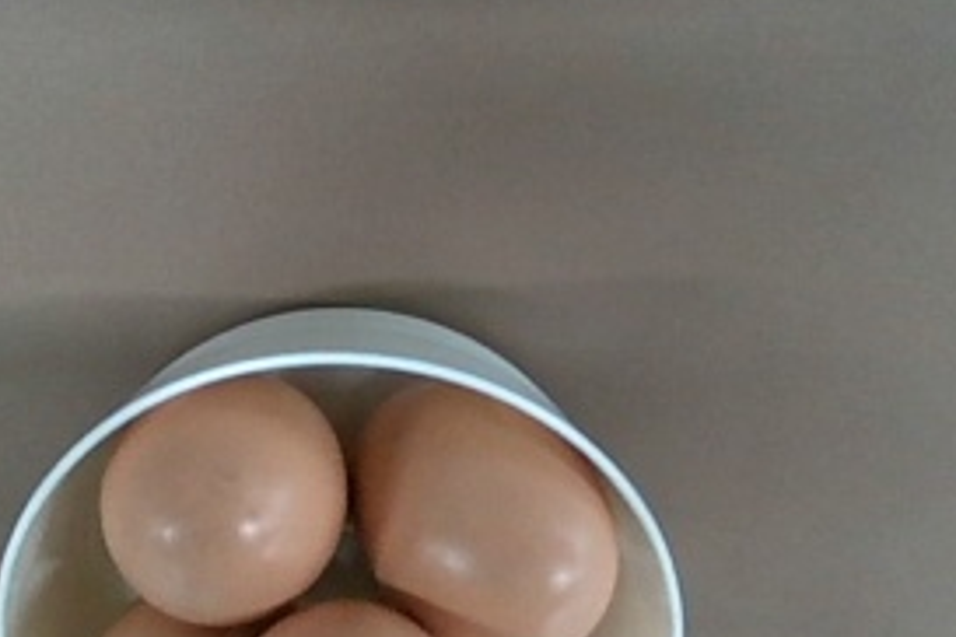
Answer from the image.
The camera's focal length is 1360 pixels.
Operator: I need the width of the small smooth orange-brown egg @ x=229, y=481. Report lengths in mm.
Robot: About 41 mm
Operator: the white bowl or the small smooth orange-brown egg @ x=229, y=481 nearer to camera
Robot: The small smooth orange-brown egg
